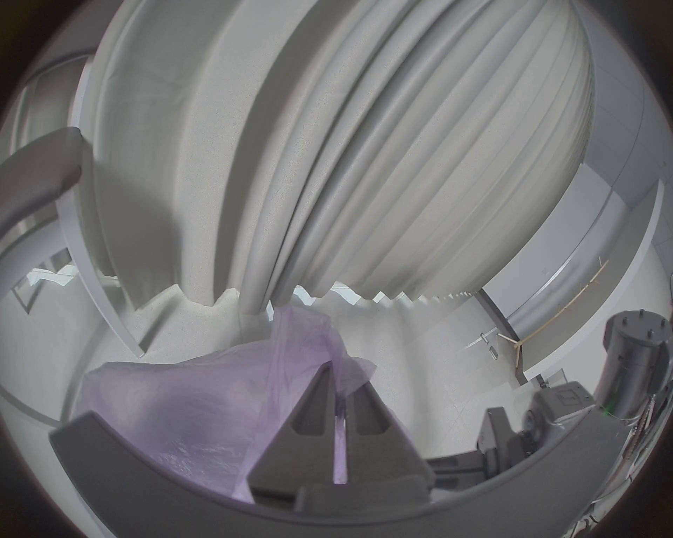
[INFO] lens-to-pixel (374, 201) distance: 0.452 m
[INFO] pixel (478, 164) z-depth: 0.429 m
[INFO] farthest of pixel (233, 171) and pixel (436, 286): pixel (436, 286)
[INFO] depth of pixel (451, 216): 0.583 m
[INFO] pixel (180, 207) or pixel (403, 299) nearer camera: pixel (180, 207)
